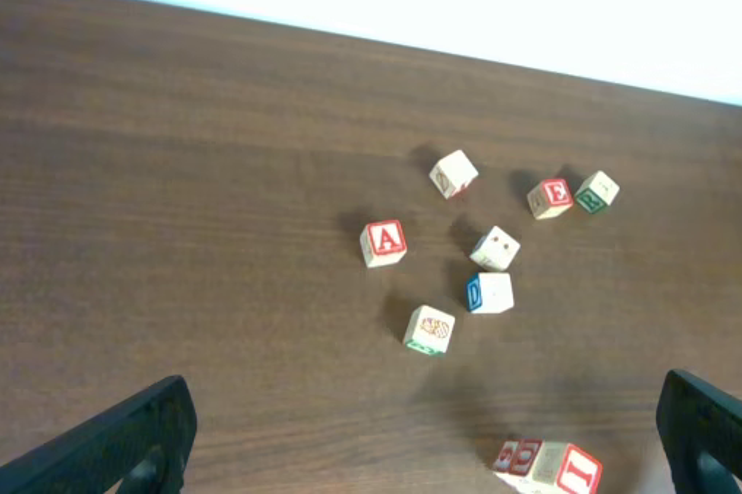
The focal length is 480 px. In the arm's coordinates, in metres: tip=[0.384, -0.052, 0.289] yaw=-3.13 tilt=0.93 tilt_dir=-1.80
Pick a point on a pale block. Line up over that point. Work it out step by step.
Pale block: at (452, 174)
Where the gripper would land: (304, 435)
Offset right in the picture ≈ 0.111 m
Offset up in the picture ≈ 0.234 m
Picture right, in the arm's axes = (cos(yaw), sin(yaw)) = (cos(-3.13), sin(-3.13)) = (-1.000, -0.012)
Picture up, in the arm's axes = (-sin(yaw), cos(yaw)) = (0.012, -1.000)
Move = offset right × picture right + offset up × picture up = 0.111 × (-1.000, -0.012) + 0.234 × (0.012, -1.000) = (-0.108, -0.235) m
Goal = tip + move = (0.384, -0.052) + (-0.108, -0.235) = (0.276, -0.287) m
Distance to move = √((-0.108)² + (-0.235)²) = 0.259 m
Lined up already (within 0.02 m)? 0.259 ≥ 0.02, so no
